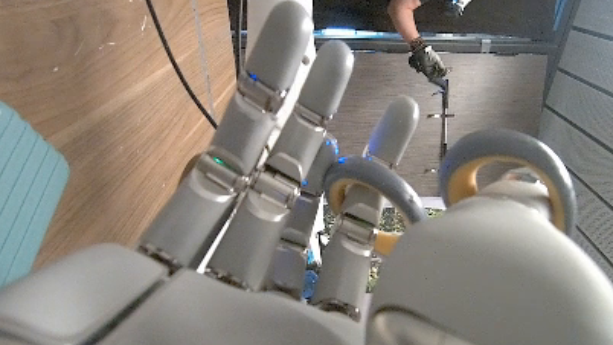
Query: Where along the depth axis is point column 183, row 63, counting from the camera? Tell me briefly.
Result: I'd estimate 0.6 m.
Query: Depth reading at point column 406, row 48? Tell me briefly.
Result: That's 2.1 m.
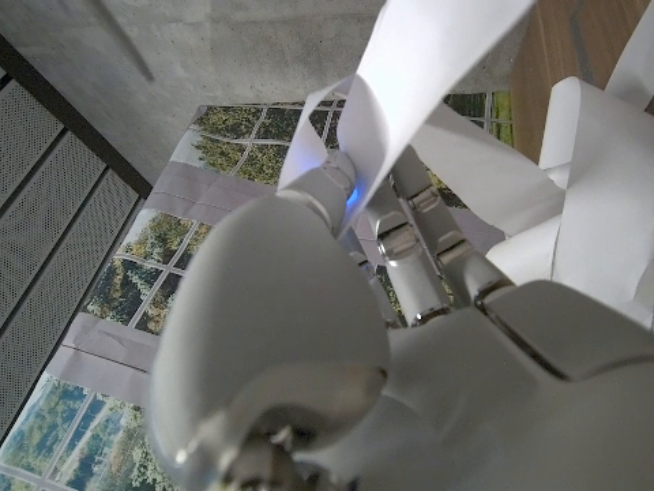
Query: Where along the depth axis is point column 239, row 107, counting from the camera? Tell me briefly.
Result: I'd estimate 0.9 m.
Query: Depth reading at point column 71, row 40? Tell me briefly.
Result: That's 1.0 m.
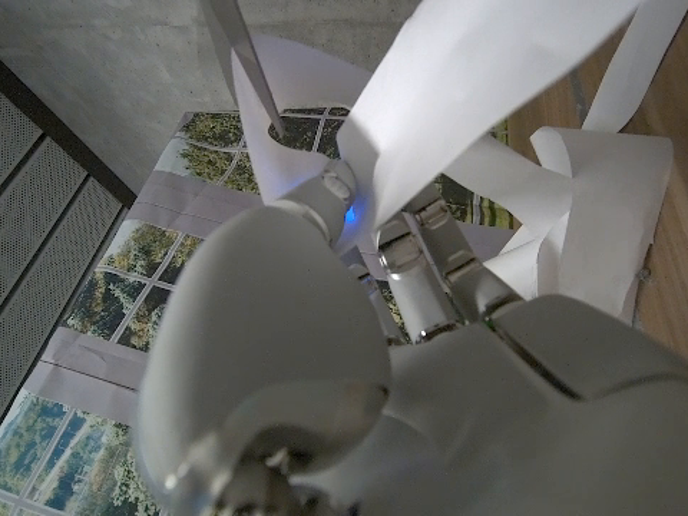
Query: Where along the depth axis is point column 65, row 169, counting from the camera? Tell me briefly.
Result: I'd estimate 1.3 m.
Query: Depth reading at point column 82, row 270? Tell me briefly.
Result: That's 1.4 m.
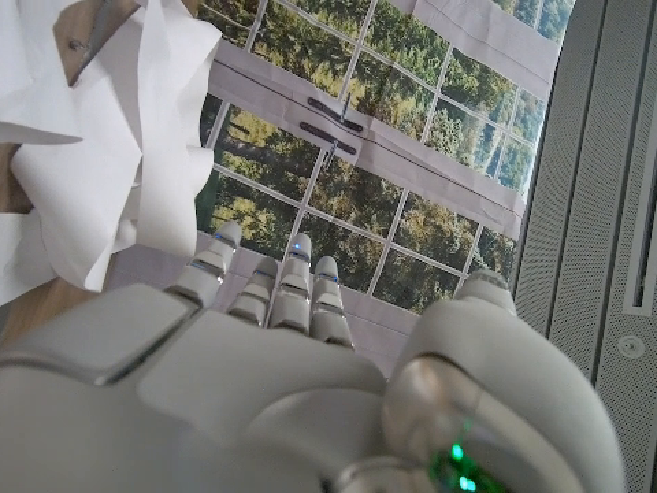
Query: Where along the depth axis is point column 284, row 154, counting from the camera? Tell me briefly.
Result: I'd estimate 0.6 m.
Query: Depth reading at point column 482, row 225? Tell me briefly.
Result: That's 0.7 m.
